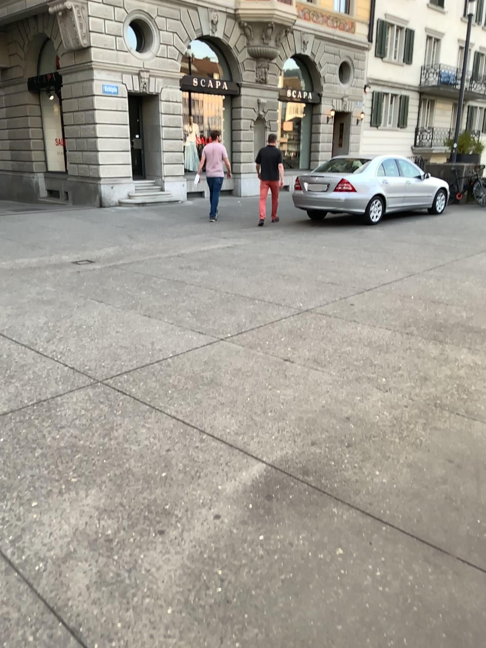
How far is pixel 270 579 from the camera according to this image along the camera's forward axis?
1.87 m

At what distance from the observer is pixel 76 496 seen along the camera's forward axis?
2.33m

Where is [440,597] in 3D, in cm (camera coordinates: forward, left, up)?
(179, -65, -91)

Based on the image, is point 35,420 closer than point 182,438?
No

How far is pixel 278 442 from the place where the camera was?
276 cm

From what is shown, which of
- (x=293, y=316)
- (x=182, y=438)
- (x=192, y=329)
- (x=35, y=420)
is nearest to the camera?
(x=182, y=438)

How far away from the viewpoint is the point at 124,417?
119 inches

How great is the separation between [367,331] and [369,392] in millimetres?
1210

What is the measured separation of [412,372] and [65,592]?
8.43 feet

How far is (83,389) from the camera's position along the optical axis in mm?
3367

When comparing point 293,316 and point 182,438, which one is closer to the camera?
point 182,438

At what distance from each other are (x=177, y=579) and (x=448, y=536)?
1040 millimetres

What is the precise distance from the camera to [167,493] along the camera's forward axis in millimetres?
2346

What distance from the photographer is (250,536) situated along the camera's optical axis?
2.08 meters

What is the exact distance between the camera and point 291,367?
374 centimetres

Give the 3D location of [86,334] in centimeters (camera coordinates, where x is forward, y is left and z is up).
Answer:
(441, 129, -10)

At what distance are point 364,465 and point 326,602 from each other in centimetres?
87

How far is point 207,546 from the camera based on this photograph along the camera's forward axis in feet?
6.65

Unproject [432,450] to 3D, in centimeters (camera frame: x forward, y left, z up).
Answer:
(267, -93, -64)

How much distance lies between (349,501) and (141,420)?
49.1 inches

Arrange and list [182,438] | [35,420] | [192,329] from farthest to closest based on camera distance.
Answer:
[192,329], [35,420], [182,438]

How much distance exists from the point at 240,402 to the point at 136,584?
1460mm
